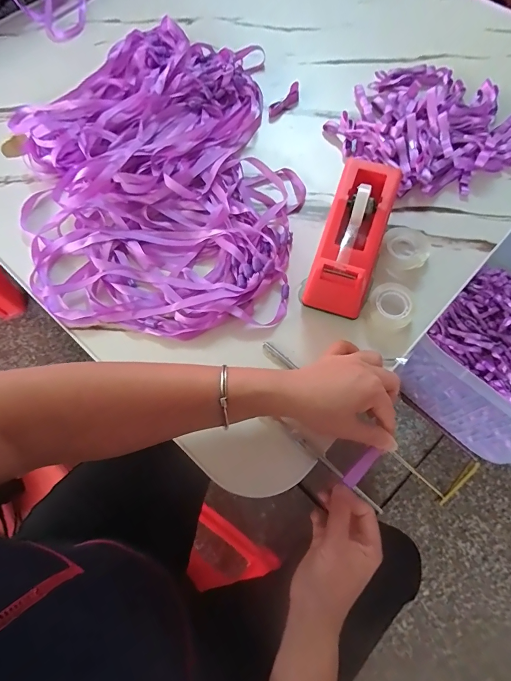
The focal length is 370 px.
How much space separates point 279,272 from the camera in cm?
40.5

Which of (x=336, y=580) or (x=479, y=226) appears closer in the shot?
(x=336, y=580)

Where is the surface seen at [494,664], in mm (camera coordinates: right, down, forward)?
(570, 774, 831)

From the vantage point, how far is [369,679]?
2.756 feet

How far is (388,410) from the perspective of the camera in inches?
12.55

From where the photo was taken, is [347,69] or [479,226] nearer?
[479,226]

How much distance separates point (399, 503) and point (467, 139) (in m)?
0.872

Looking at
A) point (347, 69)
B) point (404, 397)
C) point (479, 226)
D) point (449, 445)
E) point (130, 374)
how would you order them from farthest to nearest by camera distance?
point (449, 445) > point (404, 397) > point (347, 69) > point (479, 226) > point (130, 374)

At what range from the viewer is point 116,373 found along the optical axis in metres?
0.276

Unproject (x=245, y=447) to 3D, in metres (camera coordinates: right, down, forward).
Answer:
(-0.009, 0.099, 0.336)

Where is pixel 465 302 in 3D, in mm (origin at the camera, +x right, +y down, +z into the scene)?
(452, -79, 786)

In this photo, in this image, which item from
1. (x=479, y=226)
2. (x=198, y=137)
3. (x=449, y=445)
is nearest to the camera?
(x=479, y=226)

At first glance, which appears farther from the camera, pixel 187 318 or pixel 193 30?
pixel 193 30

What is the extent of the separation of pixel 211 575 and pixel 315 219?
51.7cm

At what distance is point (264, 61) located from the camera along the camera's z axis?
56.3 centimetres

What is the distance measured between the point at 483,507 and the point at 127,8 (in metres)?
1.347

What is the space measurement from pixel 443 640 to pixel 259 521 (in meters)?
0.528

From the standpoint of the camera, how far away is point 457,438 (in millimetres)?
676

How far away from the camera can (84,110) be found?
0.510 meters

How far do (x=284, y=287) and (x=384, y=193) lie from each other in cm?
13.4

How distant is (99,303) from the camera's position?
1.324 feet

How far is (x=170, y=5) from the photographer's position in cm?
65.1

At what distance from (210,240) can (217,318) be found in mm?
101
